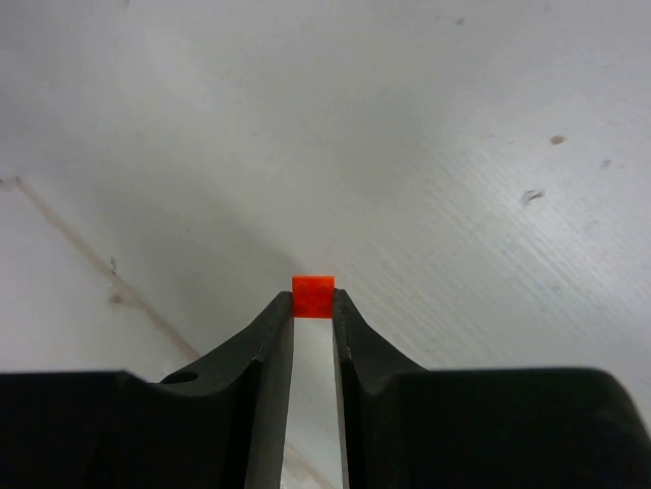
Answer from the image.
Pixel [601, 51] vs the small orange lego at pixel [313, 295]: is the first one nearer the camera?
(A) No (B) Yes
A
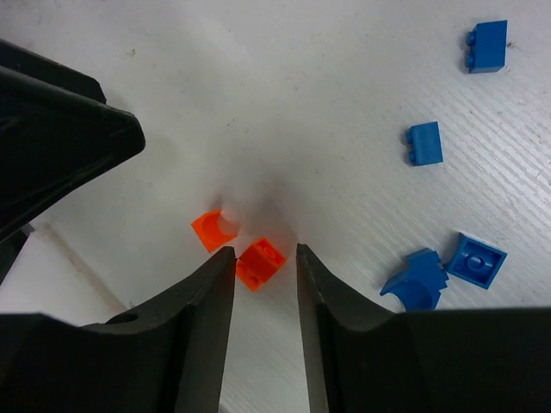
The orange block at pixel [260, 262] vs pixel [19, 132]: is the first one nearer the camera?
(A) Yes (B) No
B
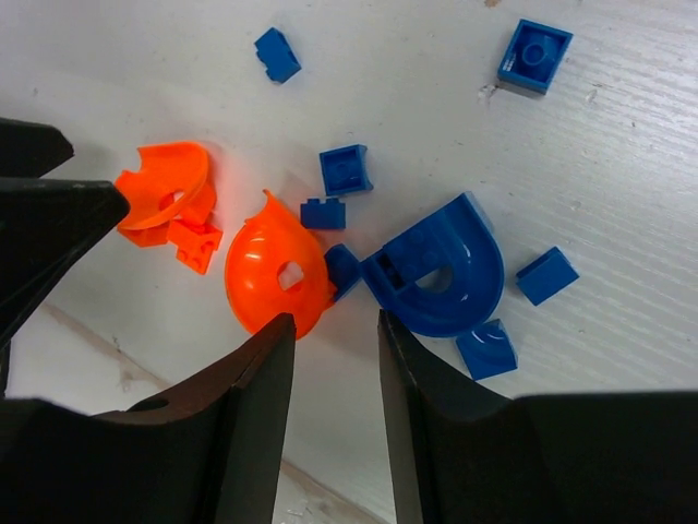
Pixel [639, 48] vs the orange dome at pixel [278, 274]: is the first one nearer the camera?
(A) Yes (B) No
A
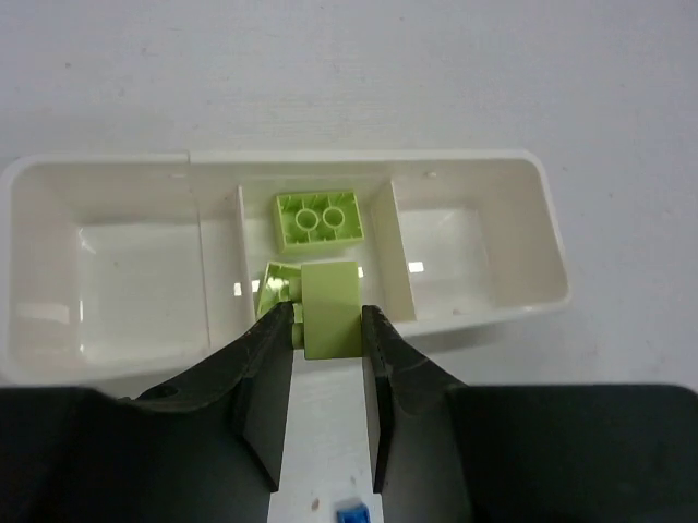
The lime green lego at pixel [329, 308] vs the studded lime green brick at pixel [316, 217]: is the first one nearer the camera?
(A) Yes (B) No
A
